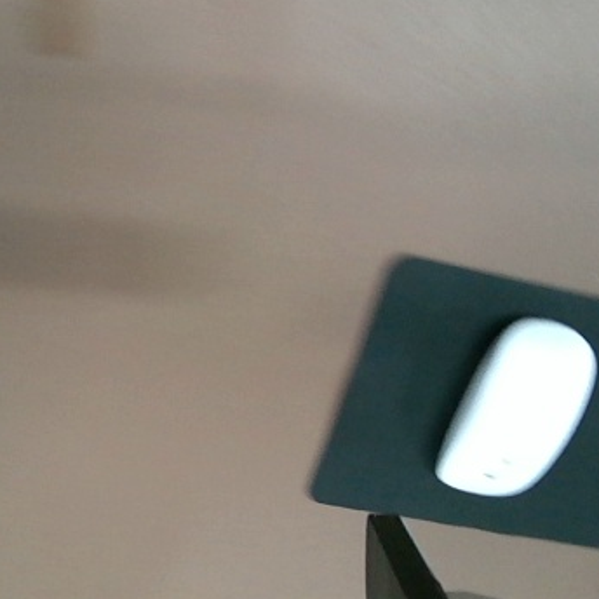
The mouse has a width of 6.1 cm.
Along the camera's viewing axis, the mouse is 34.6 cm out.
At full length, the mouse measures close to 10.5 cm.
